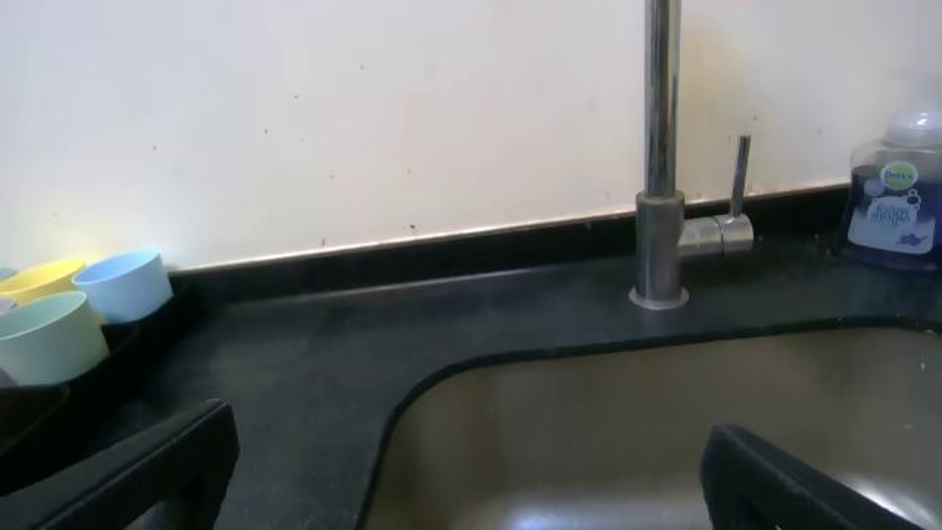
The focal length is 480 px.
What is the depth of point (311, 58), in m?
0.43
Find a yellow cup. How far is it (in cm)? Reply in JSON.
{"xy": [44, 280], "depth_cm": 49.9}
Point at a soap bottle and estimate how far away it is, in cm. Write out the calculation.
Location: (891, 237)
Edges: (891, 121), (891, 267)
Size in the image = 267 − 121 = 146 px
Actual size ≈ 12.1 cm
Depth = focal length × actual size ÷ size in the image = 480 × 12.1 ÷ 146 = 39.8 cm
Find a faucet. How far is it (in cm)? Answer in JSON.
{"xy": [674, 237], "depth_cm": 37.2}
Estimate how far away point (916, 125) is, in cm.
37.7
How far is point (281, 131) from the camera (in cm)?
46.2
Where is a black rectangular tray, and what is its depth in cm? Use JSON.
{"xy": [53, 414], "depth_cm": 34.2}
